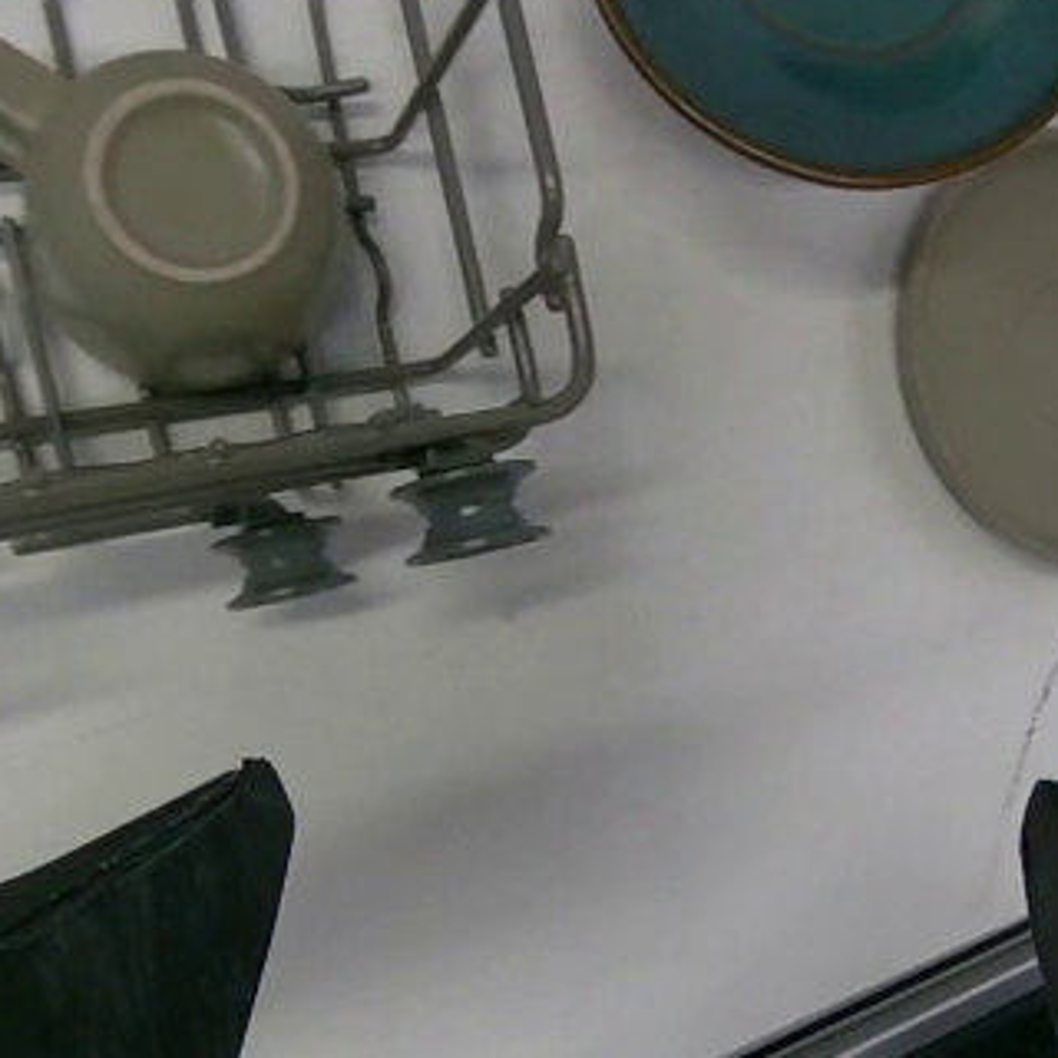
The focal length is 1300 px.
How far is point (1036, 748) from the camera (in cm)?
42.2
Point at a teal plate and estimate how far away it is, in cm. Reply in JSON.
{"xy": [857, 11], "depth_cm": 32.4}
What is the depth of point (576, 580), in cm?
35.3
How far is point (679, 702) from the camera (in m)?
0.366
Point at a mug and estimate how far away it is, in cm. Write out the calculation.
Position in the image: (183, 190)
Edges: (31, 248), (296, 111)
Apparent size = sqrt((296 - 31)^2 + (248 - 111)^2) = 298 px
True size: about 6.0 cm
Depth = focal length * true size / apparent size = 1300 * 6.0 / 298 = 26.2 cm
